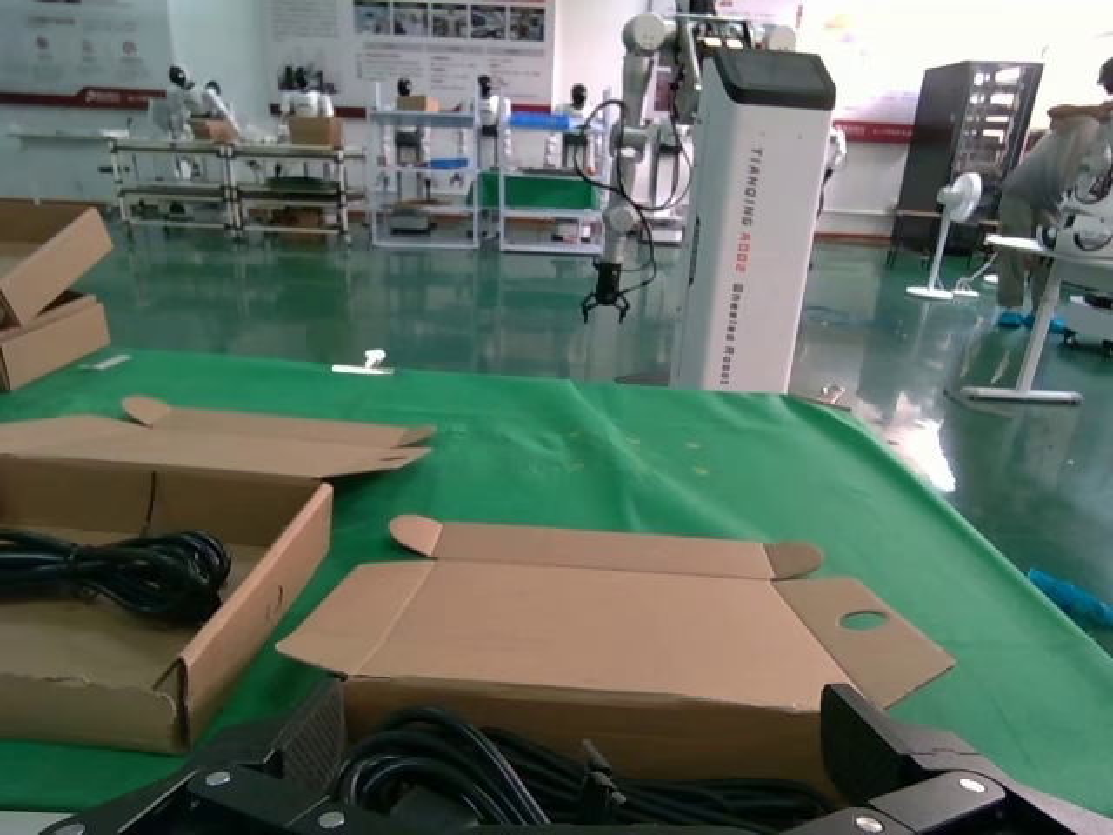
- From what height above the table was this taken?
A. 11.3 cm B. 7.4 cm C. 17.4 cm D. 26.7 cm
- D. 26.7 cm
